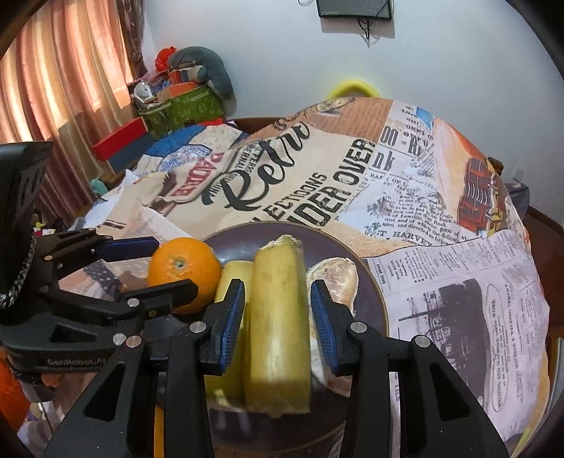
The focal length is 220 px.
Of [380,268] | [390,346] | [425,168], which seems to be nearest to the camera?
[390,346]

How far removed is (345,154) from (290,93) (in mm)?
1175

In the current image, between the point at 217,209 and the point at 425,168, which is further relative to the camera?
the point at 425,168

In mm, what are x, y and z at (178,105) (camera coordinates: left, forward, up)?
(636, 1144, 841)

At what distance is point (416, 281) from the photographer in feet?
0.51

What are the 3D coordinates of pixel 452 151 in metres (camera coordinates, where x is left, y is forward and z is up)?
(-0.361, 0.312, 0.168)

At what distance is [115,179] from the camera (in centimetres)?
78.6

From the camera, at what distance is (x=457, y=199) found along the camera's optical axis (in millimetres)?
234

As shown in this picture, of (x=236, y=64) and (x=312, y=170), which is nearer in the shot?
(x=312, y=170)

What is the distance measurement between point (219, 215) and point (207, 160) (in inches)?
5.57

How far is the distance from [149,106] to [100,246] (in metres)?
1.61

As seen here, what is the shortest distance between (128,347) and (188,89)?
5.305 ft

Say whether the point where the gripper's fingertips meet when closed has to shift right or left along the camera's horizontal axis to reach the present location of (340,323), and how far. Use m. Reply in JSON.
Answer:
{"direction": "right", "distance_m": 0.024}

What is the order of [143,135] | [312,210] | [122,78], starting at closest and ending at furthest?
[312,210] < [143,135] < [122,78]

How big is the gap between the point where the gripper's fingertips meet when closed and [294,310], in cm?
1.8

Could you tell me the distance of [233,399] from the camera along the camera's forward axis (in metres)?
0.09

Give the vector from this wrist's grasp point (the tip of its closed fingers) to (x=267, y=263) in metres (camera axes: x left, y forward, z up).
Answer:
(0.006, 0.005, 0.018)

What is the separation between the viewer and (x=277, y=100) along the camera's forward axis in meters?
1.30

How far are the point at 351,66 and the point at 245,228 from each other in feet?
4.18

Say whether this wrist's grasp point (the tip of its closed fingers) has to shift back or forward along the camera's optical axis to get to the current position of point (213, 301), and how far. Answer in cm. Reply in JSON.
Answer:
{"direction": "forward", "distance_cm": 3.1}

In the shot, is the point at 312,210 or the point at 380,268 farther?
the point at 312,210

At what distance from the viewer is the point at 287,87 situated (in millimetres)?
1196

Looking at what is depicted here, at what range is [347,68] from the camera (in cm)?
94.0

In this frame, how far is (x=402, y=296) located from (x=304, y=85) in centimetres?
140.0

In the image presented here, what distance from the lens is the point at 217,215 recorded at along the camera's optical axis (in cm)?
25.5

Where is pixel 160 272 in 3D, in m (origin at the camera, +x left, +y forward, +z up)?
(0.087, 0.147, -0.030)

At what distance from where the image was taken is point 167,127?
130.4 centimetres
